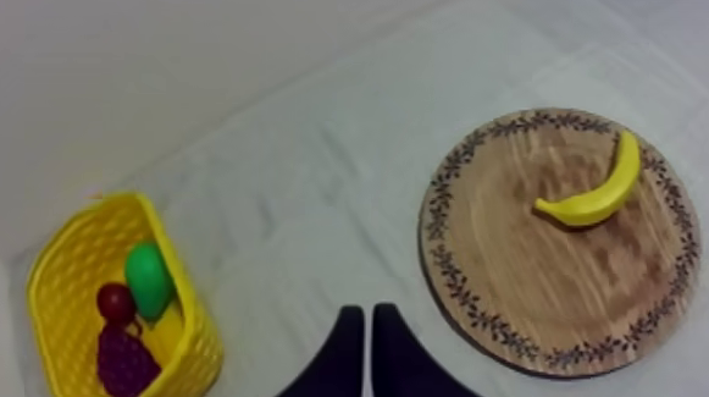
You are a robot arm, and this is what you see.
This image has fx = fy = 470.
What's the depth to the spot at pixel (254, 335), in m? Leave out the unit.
0.494
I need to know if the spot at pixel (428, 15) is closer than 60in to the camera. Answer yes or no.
yes
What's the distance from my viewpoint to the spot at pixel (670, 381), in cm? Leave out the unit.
36.0
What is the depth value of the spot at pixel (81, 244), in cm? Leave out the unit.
47.0
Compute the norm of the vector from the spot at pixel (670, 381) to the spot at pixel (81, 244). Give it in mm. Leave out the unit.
641
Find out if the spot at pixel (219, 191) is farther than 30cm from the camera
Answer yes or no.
yes
